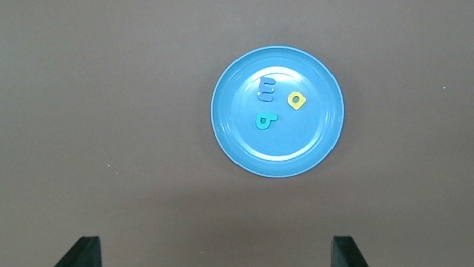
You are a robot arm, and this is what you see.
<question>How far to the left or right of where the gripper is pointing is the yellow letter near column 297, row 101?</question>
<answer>Approximately 9.3 centimeters right.</answer>
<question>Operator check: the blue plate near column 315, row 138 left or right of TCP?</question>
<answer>I'd say right.</answer>
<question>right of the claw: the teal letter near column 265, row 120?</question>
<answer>yes</answer>
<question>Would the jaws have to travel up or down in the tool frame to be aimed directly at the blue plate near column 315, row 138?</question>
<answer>Move the gripper down.</answer>
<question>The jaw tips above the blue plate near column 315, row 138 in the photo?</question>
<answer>No.</answer>
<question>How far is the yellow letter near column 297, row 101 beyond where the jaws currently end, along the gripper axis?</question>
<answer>Still 44.0 centimeters.</answer>
